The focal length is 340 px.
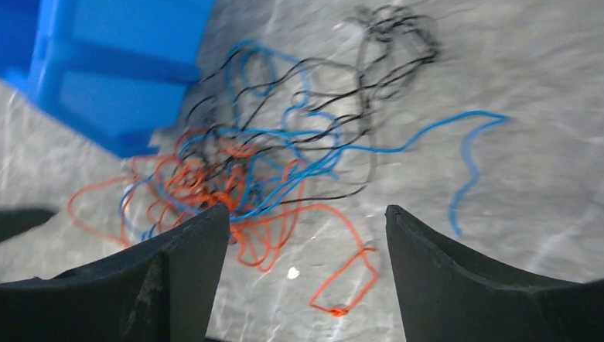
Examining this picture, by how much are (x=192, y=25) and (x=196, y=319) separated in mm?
211

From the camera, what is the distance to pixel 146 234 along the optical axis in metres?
0.32

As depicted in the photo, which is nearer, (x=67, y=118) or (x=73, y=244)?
(x=67, y=118)

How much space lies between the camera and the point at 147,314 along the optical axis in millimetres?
80

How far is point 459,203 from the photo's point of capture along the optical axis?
0.20 metres

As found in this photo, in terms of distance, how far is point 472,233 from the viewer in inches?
8.04

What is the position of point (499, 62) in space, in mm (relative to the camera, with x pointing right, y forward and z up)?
(114, 186, 63)

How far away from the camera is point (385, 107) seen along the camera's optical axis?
0.21 meters

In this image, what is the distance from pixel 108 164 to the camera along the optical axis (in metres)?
0.33

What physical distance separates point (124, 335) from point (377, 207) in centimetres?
17.9

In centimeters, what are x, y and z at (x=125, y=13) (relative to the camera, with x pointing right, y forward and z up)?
(-10.2, 19.6, 9.1)

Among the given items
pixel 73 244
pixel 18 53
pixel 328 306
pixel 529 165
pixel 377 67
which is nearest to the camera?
pixel 529 165

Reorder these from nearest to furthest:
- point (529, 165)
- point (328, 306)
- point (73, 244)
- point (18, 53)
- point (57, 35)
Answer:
point (57, 35), point (529, 165), point (328, 306), point (18, 53), point (73, 244)

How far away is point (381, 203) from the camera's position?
225 mm

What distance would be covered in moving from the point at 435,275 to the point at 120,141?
0.736 feet

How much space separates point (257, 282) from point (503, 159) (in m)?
0.20

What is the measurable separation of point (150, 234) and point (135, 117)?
0.414 feet

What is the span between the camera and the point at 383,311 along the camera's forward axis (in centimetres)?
23.5

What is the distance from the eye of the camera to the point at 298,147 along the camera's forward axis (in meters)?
0.24

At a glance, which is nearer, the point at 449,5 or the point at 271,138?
the point at 449,5

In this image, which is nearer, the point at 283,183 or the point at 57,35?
the point at 57,35

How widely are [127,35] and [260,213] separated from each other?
0.15 metres

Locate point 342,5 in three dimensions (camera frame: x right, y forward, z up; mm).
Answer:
(27, 217, 108)
